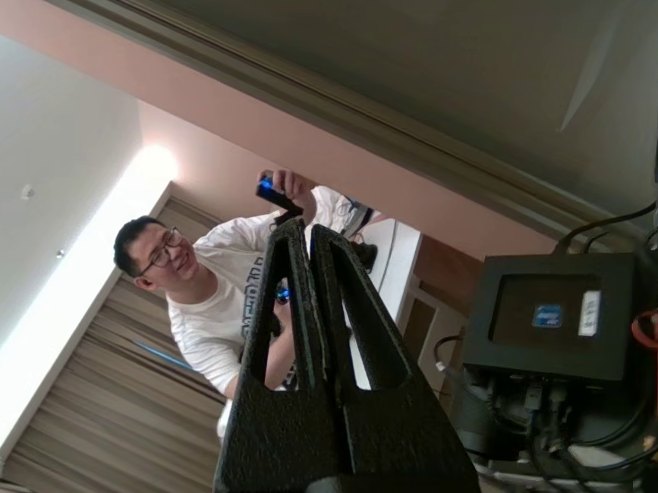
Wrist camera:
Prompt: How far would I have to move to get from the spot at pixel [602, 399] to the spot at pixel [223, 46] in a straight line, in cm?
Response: 89.3

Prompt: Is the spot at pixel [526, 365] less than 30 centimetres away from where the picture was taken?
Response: No.

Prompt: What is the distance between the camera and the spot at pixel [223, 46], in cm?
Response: 98.7

